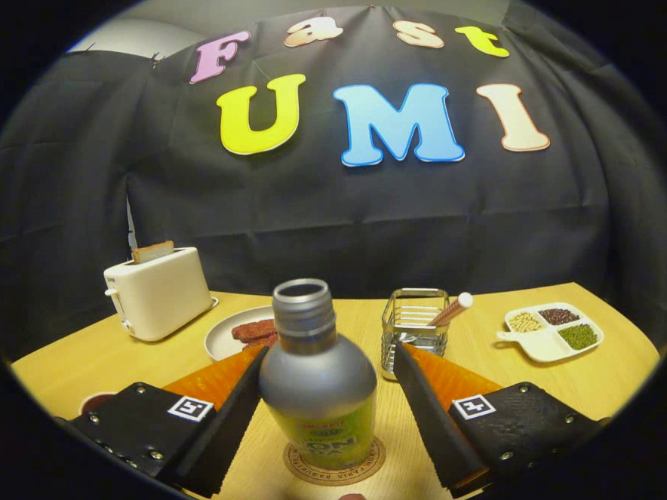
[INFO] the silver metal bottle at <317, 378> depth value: 9.7 cm
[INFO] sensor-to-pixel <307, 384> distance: 9.6 cm
